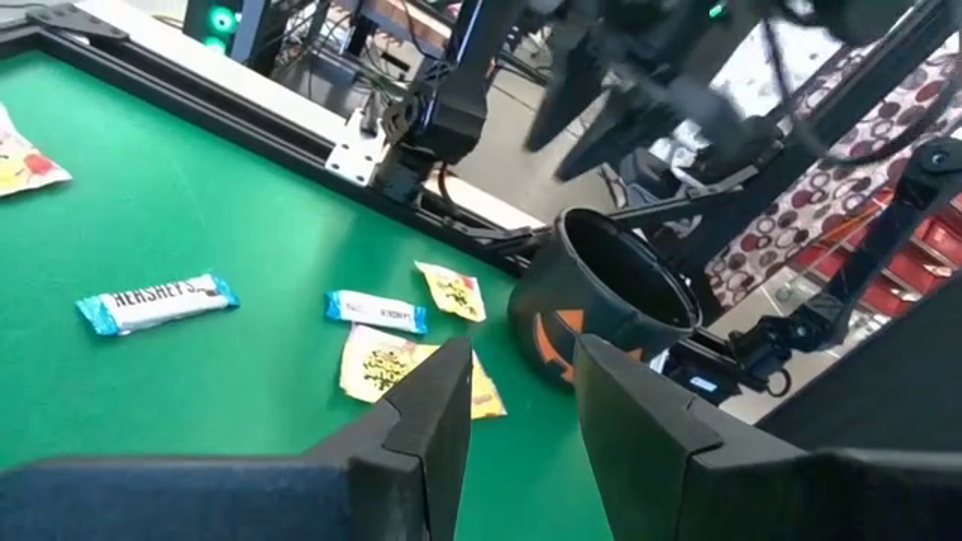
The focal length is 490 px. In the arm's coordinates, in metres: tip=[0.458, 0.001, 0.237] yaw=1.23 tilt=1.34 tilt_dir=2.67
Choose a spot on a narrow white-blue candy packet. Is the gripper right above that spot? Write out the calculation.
Narrow white-blue candy packet: at (122, 313)
Where the gripper would land: below the picture
Error right in the picture ≈ -0.155 m
Error up in the picture ≈ 0.162 m
Picture right, in the arm's axes = (cos(yaw), sin(yaw)) = (cos(1.23), sin(1.23)) = (0.334, 0.942)
Picture up, in the arm's axes = (-sin(yaw), cos(yaw)) = (-0.942, 0.334)
Move = error right · picture right + error up · picture up = -0.155 · (0.334, 0.942) + 0.162 · (-0.942, 0.334) = (-0.204, -0.092) m
Goal = tip + move = (0.458, 0.001) + (-0.204, -0.092) = (0.254, -0.091) m
Distance to move = √((-0.204)² + (-0.092)²) = 0.224 m
Lined up (within 0.02 m)? 0.224 ≥ 0.02, so no
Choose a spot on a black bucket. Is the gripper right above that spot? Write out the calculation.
Black bucket: at (598, 287)
Where the gripper would land: below the picture
Error right in the picture ≈ 0.158 m
Error up in the picture ≈ 0.254 m
Picture right, in the arm's axes = (cos(yaw), sin(yaw)) = (cos(1.23), sin(1.23)) = (0.334, 0.942)
Picture up, in the arm's axes = (-sin(yaw), cos(yaw)) = (-0.942, 0.334)
Move = error right · picture right + error up · picture up = 0.158 · (0.334, 0.942) + 0.254 · (-0.942, 0.334) = (-0.186, 0.234) m
Goal = tip + move = (0.458, 0.001) + (-0.186, 0.234) = (0.272, 0.235) m
Distance to move = √((-0.186)² + 0.234²) = 0.299 m
Lined up (within 0.02 m)? 0.299 ≥ 0.02, so no
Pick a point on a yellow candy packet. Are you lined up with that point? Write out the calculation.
Yellow candy packet: at (456, 290)
Where the gripper would land: below the picture
Error right in the picture ≈ 0.078 m
Error up in the picture ≈ 0.334 m
Picture right, in the arm's axes = (cos(yaw), sin(yaw)) = (cos(1.23), sin(1.23)) = (0.334, 0.942)
Picture up, in the arm's axes = (-sin(yaw), cos(yaw)) = (-0.942, 0.334)
Move = error right · picture right + error up · picture up = 0.078 · (0.334, 0.942) + 0.334 · (-0.942, 0.334) = (-0.289, 0.185) m
Goal = tip + move = (0.458, 0.001) + (-0.289, 0.185) = (0.169, 0.186) m
Distance to move = √((-0.289)² + 0.185²) = 0.343 m
Lined up (within 0.02 m)? 0.343 ≥ 0.02, so no
